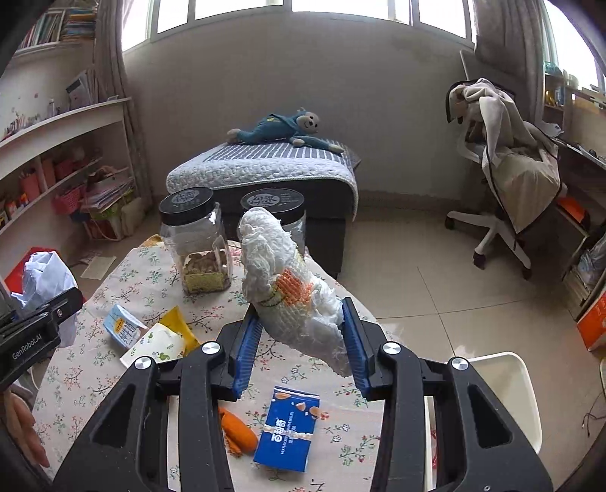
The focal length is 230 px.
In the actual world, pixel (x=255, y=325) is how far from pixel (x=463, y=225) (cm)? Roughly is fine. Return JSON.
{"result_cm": 138}
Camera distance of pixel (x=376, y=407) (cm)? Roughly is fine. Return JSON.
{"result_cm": 23}
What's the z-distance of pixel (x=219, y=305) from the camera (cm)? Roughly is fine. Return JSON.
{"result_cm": 36}
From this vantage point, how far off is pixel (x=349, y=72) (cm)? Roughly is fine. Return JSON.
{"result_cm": 86}
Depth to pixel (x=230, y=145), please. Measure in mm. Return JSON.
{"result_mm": 829}
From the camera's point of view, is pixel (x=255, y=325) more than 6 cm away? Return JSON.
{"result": true}
